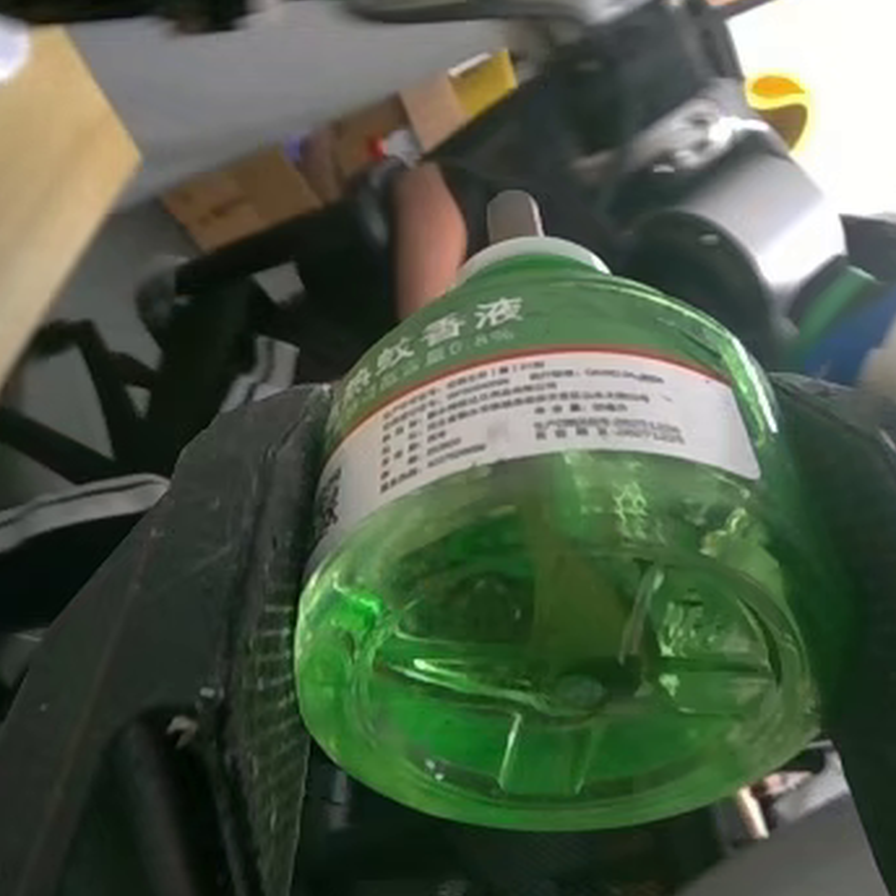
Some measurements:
Before I do anything, I need to know how wide the bottle at (x=574, y=613) is. I need it in cm.
That'd be about 3.8 cm.

